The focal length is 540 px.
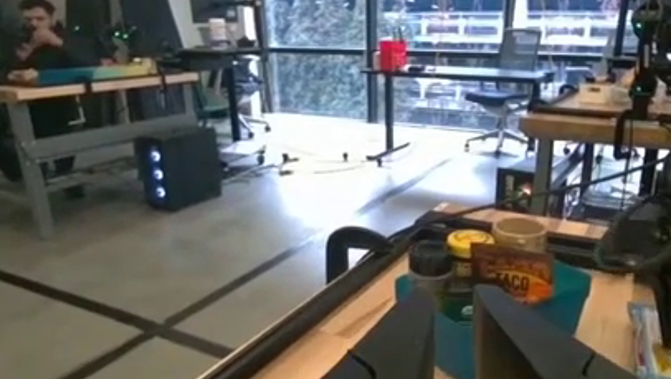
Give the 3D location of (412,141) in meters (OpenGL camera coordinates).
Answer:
(0.779, 0.474, -5.323)

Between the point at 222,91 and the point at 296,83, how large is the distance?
2.799ft

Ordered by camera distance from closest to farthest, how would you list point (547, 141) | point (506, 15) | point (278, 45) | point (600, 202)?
point (547, 141) → point (600, 202) → point (506, 15) → point (278, 45)

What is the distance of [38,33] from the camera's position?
352.9 centimetres

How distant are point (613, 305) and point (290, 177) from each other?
3954mm

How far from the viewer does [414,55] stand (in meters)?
5.231

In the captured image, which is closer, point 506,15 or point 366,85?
point 506,15

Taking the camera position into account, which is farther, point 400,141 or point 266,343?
point 400,141

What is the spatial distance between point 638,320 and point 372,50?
5.118 meters

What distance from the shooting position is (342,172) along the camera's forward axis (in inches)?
178.29

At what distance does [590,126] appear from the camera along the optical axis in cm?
184.2

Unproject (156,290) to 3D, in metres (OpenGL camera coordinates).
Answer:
(-0.844, -0.486, -2.669)

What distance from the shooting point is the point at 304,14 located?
5.708m

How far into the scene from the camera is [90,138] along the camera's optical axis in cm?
358.3

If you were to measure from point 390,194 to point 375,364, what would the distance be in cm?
386.8

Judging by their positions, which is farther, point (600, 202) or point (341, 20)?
point (341, 20)

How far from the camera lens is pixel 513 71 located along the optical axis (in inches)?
175.51

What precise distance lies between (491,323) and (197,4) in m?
4.479

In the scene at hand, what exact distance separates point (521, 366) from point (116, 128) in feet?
12.900

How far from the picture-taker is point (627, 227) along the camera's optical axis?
0.437 meters

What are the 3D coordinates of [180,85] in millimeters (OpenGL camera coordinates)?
(-1082, 738, -4052)

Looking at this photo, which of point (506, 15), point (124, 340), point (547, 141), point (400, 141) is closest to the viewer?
point (547, 141)

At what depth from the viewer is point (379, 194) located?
3.932 meters
